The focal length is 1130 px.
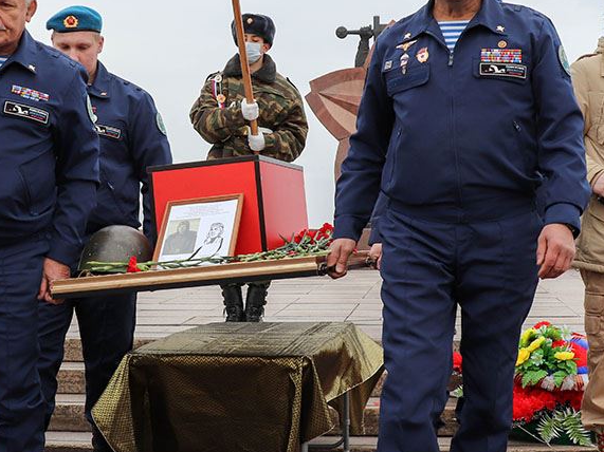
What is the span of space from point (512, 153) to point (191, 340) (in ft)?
5.56

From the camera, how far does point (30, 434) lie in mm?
3983

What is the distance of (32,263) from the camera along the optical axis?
3928 mm

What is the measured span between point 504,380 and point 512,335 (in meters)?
0.16

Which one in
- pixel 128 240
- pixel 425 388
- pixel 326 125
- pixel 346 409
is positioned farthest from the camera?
pixel 326 125

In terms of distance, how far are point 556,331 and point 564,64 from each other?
227 cm

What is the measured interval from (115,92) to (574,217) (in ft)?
7.41

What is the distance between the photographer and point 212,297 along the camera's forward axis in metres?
11.1

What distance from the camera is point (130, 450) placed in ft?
14.3

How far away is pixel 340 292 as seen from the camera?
12.0 m

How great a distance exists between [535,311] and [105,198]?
205 inches

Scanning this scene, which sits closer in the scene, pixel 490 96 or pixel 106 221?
pixel 490 96

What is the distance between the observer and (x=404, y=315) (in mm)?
3610

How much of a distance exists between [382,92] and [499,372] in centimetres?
102

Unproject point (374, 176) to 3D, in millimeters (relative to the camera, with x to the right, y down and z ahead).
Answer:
(256, -174, 4002)

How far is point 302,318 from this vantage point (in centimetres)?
855

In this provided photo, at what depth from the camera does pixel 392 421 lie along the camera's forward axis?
356 centimetres

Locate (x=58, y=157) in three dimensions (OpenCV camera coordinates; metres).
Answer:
(-0.90, -0.25, 4.13)

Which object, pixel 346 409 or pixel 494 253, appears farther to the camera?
pixel 346 409

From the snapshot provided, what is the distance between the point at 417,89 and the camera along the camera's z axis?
3.70 m

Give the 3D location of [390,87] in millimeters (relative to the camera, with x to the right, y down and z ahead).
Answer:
(297, -468, 3806)

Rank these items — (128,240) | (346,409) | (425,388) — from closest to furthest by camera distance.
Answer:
(425,388), (128,240), (346,409)

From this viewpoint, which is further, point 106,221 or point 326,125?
point 326,125
